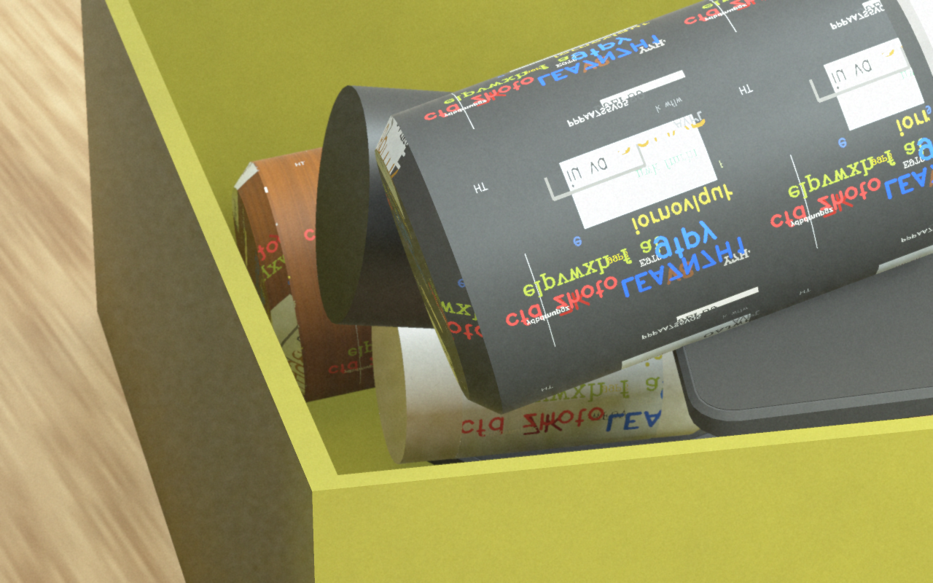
Q: distance between point [533, 257] and point [321, 49], in centimeters?
29.4 cm

How far from the camera would you say point [533, 257] is, in centimeters?
81.4 cm

Compute the depth of point [225, 85] in camera coordinates. In centimeters, please.
109.2 cm

Of point [323, 126] and point [722, 261], which sits deeper in the scene?
Point [323, 126]

I need to know which of point [329, 540] and point [321, 49] is farther from the camera.
Point [321, 49]

